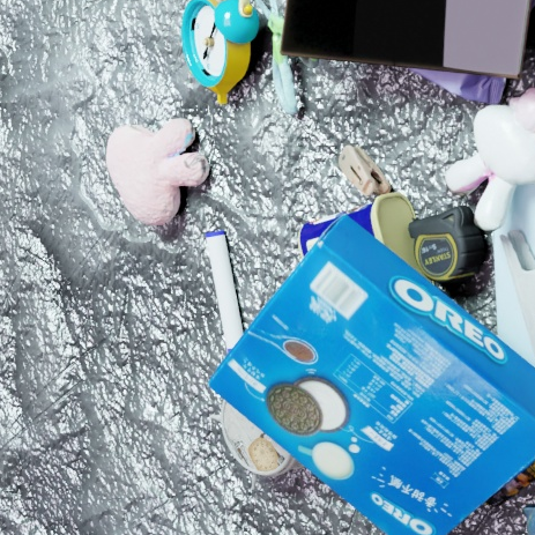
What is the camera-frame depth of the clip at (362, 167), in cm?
92.9
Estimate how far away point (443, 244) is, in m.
0.86
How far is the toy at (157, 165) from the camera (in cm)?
105.5
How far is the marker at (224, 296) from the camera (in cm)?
103.7
